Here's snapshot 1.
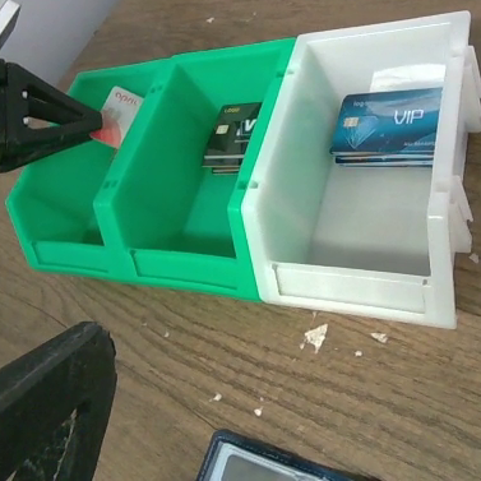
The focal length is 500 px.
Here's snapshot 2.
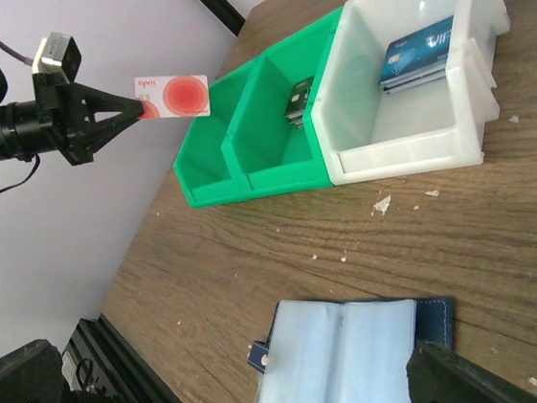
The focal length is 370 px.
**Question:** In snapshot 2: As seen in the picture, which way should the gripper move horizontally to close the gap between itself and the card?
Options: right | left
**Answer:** left

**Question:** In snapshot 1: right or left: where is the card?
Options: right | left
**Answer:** left

